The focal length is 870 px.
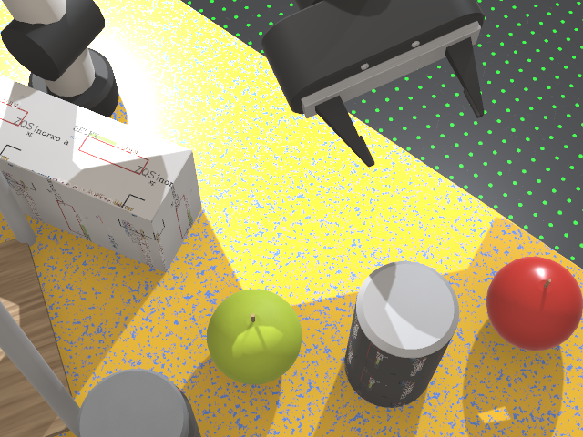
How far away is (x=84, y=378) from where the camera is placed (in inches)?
25.73

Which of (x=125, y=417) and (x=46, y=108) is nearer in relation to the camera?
(x=125, y=417)

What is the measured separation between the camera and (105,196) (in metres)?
0.623

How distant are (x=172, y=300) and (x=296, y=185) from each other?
0.142 m

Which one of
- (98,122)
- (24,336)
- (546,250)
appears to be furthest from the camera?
(546,250)

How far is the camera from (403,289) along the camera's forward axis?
0.557 meters

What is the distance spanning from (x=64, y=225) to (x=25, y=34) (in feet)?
0.494

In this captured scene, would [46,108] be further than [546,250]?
No

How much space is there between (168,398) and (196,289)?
19.4 centimetres

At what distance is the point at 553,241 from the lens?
148.8 centimetres

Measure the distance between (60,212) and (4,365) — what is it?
0.121 m

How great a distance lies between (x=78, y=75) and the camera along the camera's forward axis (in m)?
0.712

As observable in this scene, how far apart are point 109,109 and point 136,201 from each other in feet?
0.525

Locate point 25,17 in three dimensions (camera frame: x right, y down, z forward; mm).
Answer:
(-196, -148, 651)

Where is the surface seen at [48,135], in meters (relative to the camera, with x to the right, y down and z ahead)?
(-0.178, -0.061, 0.646)

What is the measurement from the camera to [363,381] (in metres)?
0.613

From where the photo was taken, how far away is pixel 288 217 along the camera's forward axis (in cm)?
71.9

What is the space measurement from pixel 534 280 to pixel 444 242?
0.102 meters

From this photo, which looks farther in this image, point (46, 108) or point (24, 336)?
point (46, 108)

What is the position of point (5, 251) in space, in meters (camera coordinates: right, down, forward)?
(-0.224, 0.026, 0.693)

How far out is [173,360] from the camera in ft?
2.167

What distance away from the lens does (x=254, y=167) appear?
74.0 cm

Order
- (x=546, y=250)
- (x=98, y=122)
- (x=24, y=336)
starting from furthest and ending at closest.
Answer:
(x=546, y=250) → (x=98, y=122) → (x=24, y=336)
